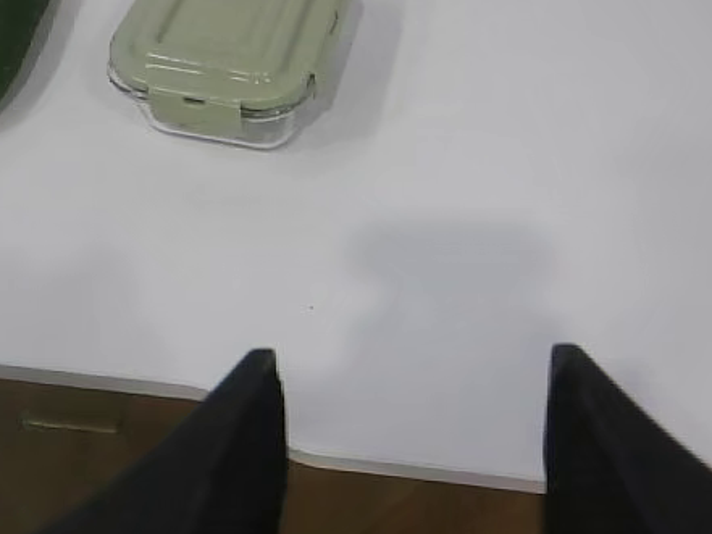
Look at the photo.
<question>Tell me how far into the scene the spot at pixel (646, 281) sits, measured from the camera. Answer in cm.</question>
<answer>I'd say 40.2 centimeters.</answer>
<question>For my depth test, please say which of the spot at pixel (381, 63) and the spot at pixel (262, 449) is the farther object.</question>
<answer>The spot at pixel (381, 63) is deeper.</answer>
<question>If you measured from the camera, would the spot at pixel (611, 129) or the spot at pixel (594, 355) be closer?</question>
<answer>Pretty sure it's the spot at pixel (594, 355).</answer>
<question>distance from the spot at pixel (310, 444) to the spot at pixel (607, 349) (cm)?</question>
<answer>~14.9 centimeters</answer>
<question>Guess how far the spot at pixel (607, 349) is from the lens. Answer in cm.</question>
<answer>Maybe 38.1 centimeters.</answer>
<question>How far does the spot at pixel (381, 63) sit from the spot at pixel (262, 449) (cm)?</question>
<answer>Looks like 40.9 centimeters.</answer>
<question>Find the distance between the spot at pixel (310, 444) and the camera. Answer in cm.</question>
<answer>Around 35.6 centimeters.</answer>
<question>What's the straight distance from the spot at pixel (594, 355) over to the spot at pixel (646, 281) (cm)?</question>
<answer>Looks like 5.5 centimeters.</answer>
